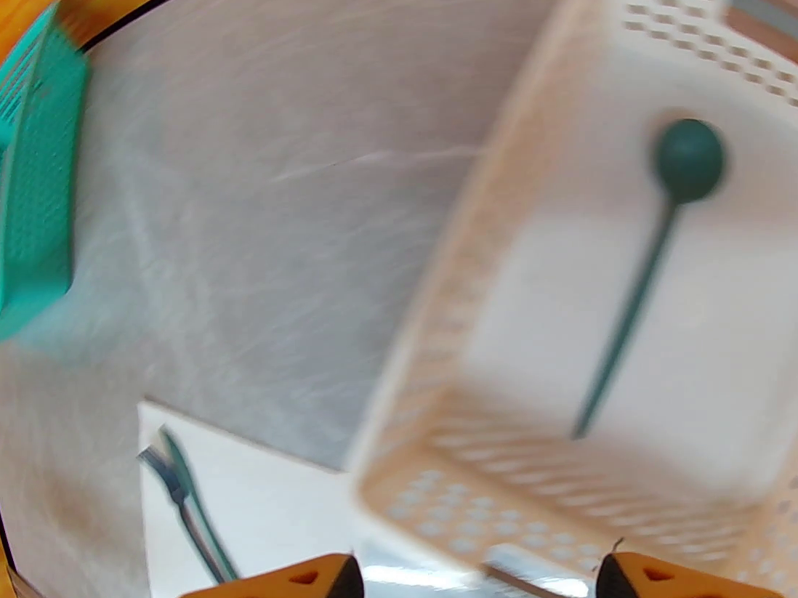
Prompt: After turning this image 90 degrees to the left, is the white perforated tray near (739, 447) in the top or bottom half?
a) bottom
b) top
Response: b

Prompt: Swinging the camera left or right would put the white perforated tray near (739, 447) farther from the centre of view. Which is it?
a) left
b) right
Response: a

